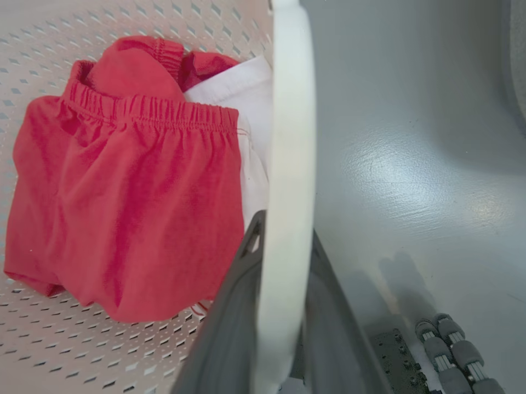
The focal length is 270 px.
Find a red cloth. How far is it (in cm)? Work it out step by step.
Pixel: (124, 227)
Edges: (117, 319), (141, 37)
Size in pixels = √((141 - 117)² + (319 - 37)²) = 283 px
Real size ≈ 18.2 cm
Depth = focal length × real size / size in pixels = 270 × 18.2 / 283 = 17.4 cm
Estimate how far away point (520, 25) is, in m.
0.255
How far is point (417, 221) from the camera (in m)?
0.309
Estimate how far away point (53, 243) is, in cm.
17.9
